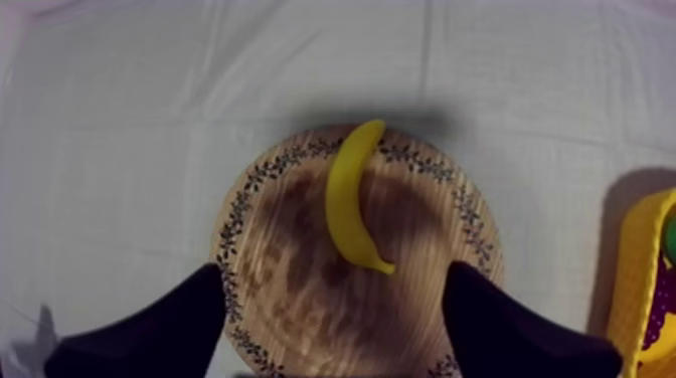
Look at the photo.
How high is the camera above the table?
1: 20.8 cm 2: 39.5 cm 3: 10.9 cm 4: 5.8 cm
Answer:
2
